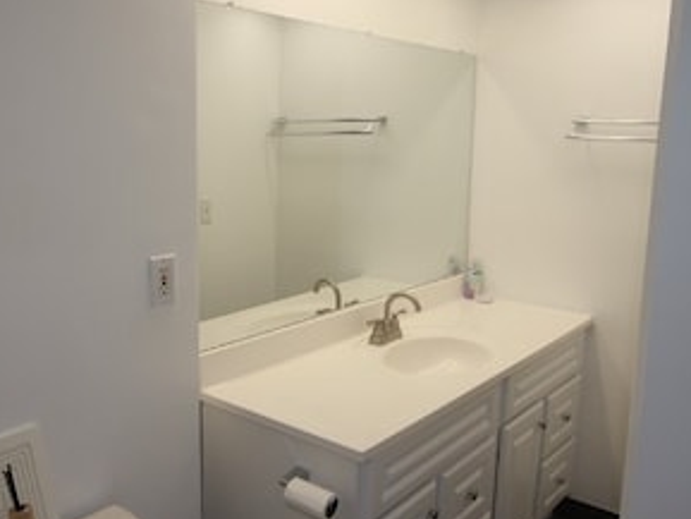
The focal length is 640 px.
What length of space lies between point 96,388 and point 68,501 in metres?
0.26

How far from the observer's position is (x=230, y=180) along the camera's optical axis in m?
2.04

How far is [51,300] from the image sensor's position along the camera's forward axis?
136 centimetres

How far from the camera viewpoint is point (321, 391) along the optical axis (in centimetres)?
185

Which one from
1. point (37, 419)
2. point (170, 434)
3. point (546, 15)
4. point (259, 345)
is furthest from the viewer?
point (546, 15)

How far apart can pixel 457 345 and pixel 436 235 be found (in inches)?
24.2

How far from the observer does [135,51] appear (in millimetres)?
1454

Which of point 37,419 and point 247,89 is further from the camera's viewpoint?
point 247,89

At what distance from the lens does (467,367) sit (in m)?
2.33

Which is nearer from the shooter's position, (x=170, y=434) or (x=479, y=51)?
(x=170, y=434)

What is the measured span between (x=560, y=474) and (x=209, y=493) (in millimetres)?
1571

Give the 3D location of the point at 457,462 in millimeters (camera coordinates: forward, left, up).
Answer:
(1922, -328, -601)

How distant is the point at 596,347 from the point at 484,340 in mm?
627

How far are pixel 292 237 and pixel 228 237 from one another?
32 cm

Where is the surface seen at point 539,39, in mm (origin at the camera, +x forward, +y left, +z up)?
(2690, -793, 910)

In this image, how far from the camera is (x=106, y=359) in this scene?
4.87 feet

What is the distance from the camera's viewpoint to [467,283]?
292 centimetres

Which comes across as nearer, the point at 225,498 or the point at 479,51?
the point at 225,498

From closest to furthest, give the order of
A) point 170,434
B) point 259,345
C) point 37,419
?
point 37,419
point 170,434
point 259,345

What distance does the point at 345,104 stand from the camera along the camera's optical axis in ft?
7.96

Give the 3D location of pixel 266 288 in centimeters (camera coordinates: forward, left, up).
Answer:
(223, 28, -10)

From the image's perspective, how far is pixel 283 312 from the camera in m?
2.23

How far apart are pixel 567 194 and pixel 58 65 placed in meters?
2.04
